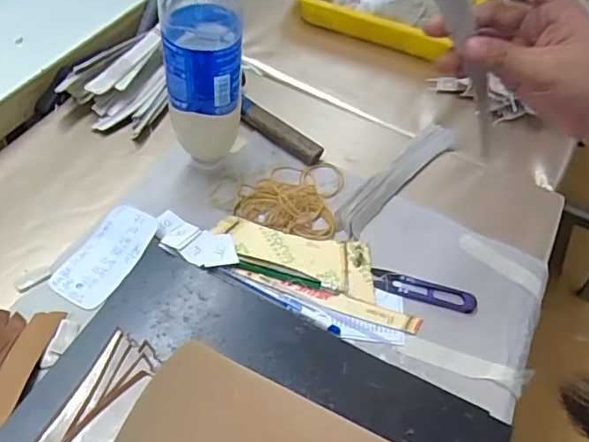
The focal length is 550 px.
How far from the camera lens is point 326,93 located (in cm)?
67.3

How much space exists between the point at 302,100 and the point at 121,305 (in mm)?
359

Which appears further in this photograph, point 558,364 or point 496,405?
point 558,364

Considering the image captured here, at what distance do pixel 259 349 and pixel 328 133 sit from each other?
0.303 meters

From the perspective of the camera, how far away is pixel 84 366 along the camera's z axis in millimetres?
364

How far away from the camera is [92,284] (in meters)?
0.459

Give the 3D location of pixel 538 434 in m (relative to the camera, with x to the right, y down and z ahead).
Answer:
(0.525, 0.462, 1.190)

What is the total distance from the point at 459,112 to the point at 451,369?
35.1 cm

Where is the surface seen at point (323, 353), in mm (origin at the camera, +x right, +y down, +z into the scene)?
(21, 99, 405)

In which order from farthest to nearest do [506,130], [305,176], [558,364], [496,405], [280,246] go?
[558,364] → [506,130] → [305,176] → [280,246] → [496,405]

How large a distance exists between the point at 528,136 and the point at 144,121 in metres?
0.438

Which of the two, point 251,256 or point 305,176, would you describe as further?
point 305,176

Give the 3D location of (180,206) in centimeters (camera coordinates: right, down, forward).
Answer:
(-11.1, -1.4, 52.9)

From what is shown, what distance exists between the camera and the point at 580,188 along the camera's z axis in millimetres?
1488

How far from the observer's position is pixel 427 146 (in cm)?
61.8

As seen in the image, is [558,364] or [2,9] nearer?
[2,9]

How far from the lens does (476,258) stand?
1.761 ft

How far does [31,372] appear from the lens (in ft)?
1.314

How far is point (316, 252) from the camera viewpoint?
506mm

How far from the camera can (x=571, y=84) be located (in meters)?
0.366

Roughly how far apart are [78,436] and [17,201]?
28.7 cm

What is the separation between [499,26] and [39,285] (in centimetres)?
40.6

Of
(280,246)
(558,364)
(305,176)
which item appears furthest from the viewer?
(558,364)
